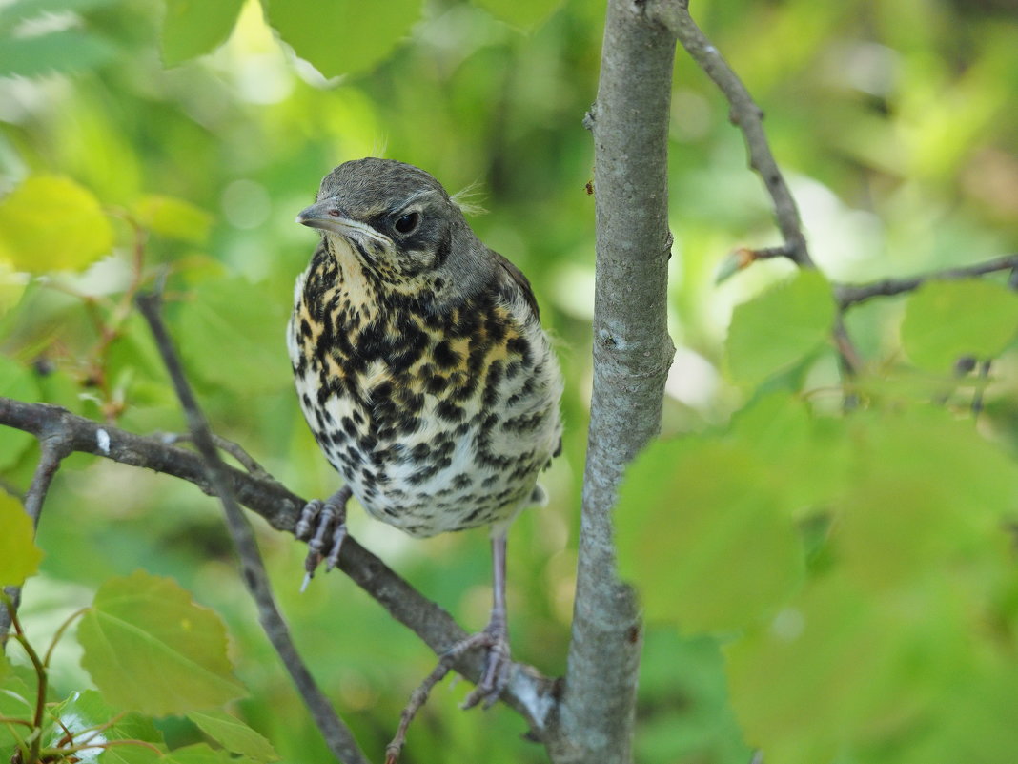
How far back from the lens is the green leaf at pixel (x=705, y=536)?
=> Around 36.2 centimeters
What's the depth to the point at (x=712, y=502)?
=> Around 36.3 centimeters
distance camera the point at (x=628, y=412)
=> Around 50.6 centimeters
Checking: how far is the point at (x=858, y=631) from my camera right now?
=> Around 35.3 centimeters
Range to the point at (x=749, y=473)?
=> Around 36.6 centimeters
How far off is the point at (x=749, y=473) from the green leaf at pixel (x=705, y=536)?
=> Around 1.8 centimeters
